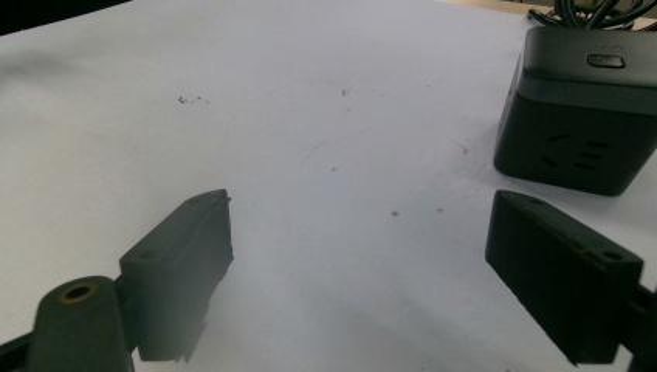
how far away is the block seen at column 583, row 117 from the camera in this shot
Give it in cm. 14.1 cm
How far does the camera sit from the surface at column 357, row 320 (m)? 0.128 m
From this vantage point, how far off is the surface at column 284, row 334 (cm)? 12.7 cm
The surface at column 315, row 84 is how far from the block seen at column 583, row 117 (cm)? 18.1 cm
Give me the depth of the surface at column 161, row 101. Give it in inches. 10.7 in
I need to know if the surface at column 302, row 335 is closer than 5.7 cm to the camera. nope
